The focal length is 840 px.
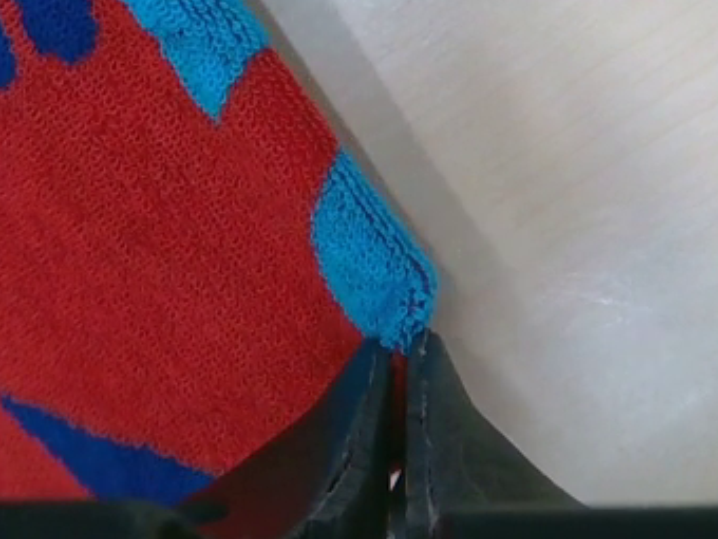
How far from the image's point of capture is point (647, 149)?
0.155 m

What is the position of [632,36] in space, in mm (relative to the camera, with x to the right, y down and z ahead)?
(51, -43, 150)

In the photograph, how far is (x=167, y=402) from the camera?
0.148 meters

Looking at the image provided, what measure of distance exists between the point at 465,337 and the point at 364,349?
0.040 metres

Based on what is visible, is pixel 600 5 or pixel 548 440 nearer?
pixel 600 5

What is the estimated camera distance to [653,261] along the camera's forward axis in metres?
0.160

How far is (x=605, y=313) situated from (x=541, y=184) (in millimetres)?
29

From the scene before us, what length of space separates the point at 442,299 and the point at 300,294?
0.121 ft

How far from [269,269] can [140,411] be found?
0.116ft

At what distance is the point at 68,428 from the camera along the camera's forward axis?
15.4 cm

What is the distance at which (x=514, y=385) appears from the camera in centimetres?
16.9

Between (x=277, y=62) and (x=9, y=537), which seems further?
(x=277, y=62)

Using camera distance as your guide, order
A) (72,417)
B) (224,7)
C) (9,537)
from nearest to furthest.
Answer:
(9,537) → (224,7) → (72,417)

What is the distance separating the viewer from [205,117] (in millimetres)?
136

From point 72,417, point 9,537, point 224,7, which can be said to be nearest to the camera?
point 9,537

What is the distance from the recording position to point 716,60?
15.0 centimetres

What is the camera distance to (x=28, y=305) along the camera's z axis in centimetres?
14.7

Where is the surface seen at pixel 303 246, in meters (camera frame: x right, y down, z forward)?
(-0.009, -0.004, 0.138)

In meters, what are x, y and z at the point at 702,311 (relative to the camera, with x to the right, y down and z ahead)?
(0.069, 0.008, 0.162)

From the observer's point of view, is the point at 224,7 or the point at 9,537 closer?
the point at 9,537

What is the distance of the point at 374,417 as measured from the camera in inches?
4.08

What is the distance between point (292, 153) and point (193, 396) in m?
0.045

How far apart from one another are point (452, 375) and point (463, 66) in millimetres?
63
